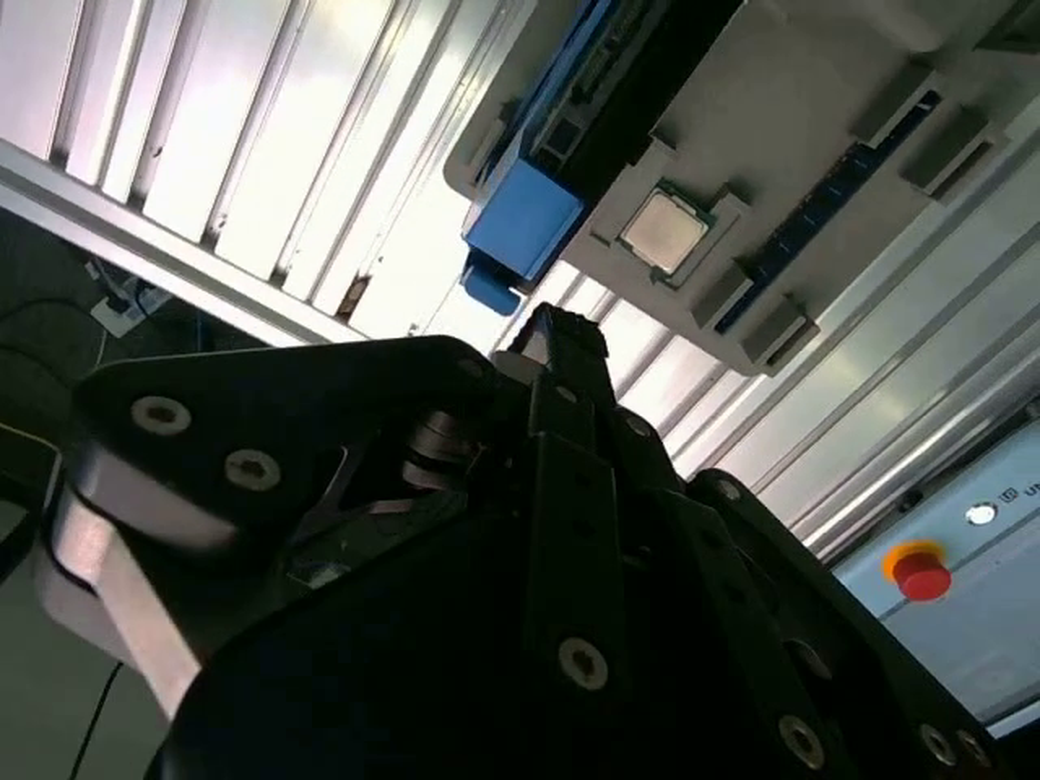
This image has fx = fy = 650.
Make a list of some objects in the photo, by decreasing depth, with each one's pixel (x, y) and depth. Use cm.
1. light blue control panel: [982, 641], 44.3 cm
2. red emergency stop button: [920, 576], 38.3 cm

